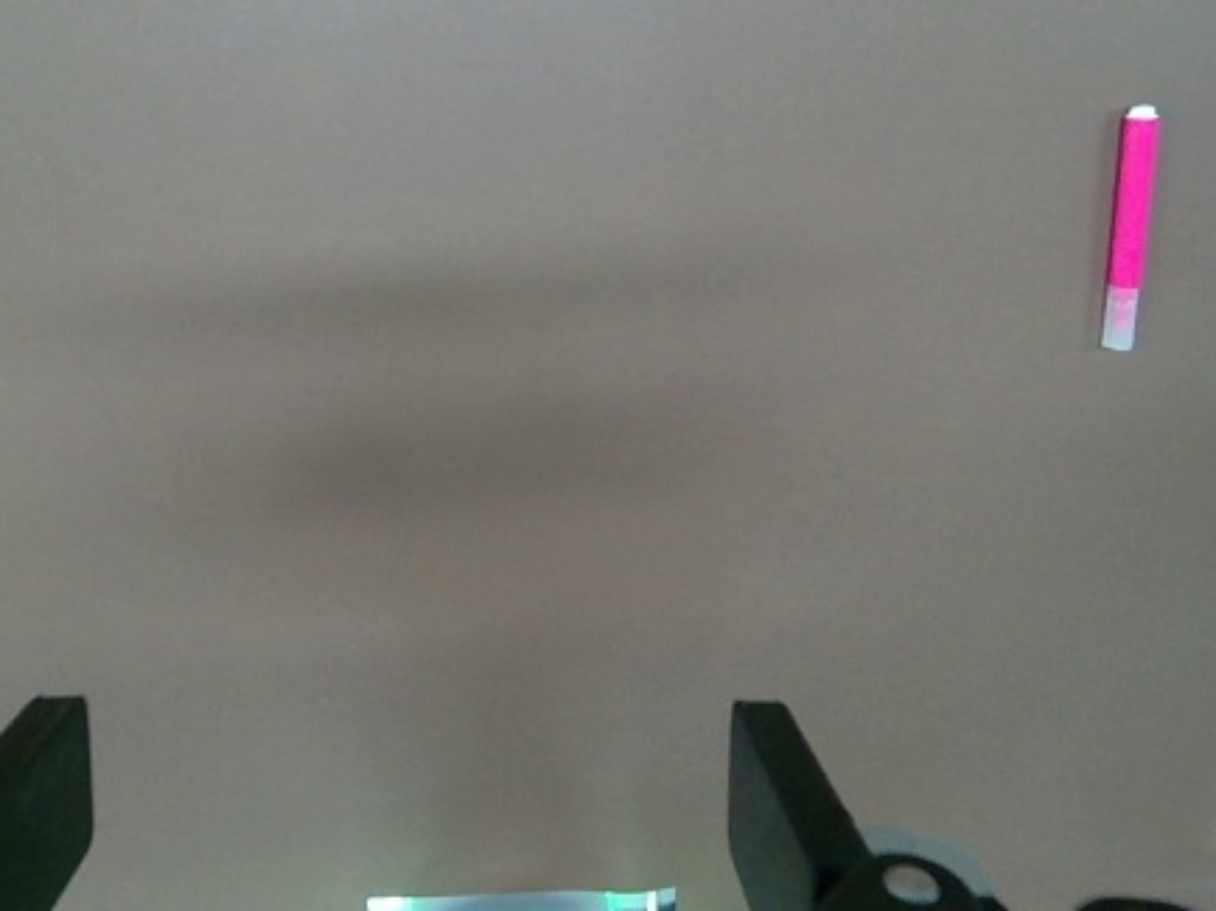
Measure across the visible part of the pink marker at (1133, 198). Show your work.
Physical size ≈ 13.6 cm
Edges: (1118, 349), (1143, 104)
Apparent size = √((1143 - 1118)² + (349 - 104)²) = 246 px
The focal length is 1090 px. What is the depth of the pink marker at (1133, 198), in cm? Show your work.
Depth = focal length × physical size / apparent size = 1090 × 13.6 / 246 = 60.3 cm
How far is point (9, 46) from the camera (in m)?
0.54
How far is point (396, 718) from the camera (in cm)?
65.7
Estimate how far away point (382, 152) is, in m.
0.56
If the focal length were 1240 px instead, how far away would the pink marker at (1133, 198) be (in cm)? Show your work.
Depth = focal length × physical size / apparent size = 1240 × 13.6 / 246 = 68.6 cm
